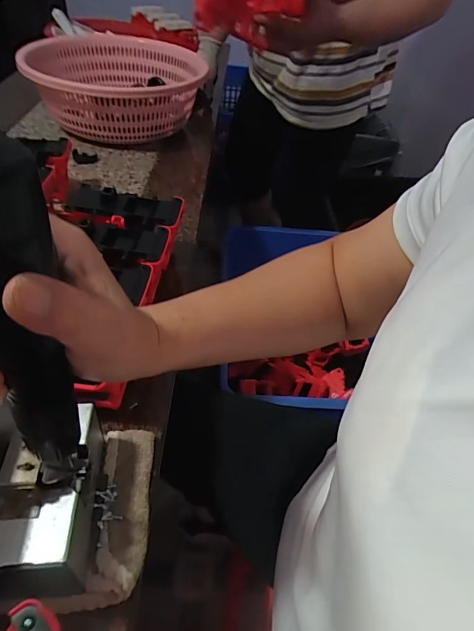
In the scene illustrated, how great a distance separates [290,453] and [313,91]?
0.818 m

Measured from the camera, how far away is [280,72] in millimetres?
939

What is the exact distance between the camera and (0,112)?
1.058 m

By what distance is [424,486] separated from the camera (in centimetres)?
15.4

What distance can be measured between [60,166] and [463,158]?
61.4 centimetres

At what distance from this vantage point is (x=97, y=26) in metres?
1.117

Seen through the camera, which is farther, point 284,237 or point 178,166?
point 284,237

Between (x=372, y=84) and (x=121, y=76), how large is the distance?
0.617 m

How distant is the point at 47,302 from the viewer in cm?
14.4

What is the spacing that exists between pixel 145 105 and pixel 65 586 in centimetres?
77.9

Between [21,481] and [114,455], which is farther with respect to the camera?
[114,455]

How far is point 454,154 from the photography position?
0.229 meters

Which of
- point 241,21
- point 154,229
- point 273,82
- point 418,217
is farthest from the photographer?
point 273,82

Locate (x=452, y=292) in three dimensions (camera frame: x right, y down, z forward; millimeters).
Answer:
(96, -10, 181)

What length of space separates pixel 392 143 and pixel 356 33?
1.314 meters

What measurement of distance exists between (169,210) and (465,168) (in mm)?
406

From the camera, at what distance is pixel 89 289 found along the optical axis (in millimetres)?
190

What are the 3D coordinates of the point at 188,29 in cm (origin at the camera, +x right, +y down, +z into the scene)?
(-14.2, -84.8, 119.3)

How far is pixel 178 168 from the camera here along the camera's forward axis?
853mm

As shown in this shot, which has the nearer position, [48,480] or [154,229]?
[48,480]

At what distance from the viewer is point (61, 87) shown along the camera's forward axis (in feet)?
2.407

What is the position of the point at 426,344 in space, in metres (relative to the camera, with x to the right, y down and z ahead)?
(0.084, 0.013, 0.178)

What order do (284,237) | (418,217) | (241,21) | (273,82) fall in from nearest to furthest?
(418,217) < (241,21) < (273,82) < (284,237)
